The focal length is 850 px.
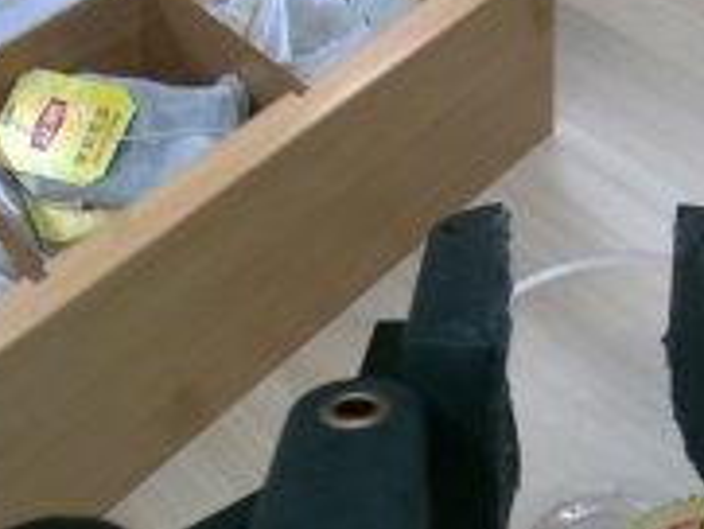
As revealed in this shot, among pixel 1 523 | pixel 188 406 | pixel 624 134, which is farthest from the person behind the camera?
pixel 624 134

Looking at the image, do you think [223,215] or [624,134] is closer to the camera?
[223,215]

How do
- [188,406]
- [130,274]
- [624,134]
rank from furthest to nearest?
[624,134] > [188,406] > [130,274]

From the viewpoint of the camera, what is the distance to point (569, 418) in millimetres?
227

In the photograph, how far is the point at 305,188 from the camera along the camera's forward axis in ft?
0.696

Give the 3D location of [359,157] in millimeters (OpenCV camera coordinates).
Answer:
(3, -28, 220)

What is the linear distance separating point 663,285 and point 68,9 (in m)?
0.183

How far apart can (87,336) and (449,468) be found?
5.25 inches

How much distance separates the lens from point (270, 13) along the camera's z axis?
224 millimetres

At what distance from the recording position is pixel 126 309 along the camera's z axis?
19.6cm

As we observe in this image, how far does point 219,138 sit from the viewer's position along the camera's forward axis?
0.727ft

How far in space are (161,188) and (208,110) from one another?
0.120 ft

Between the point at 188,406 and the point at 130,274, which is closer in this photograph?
the point at 130,274

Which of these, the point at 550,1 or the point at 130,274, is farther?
the point at 550,1

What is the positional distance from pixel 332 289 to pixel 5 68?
10.2 cm

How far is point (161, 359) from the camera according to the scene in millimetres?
215

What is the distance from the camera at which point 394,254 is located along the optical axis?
0.258 metres

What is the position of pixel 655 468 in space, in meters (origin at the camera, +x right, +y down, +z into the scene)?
(0.079, 0.054, 0.213)

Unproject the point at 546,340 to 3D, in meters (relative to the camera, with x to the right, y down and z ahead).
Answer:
(0.057, 0.022, 0.241)

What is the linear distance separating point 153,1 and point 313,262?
87mm

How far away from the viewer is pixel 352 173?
0.725ft

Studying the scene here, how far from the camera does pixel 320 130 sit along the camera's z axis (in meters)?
0.203

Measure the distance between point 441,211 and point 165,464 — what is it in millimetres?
105
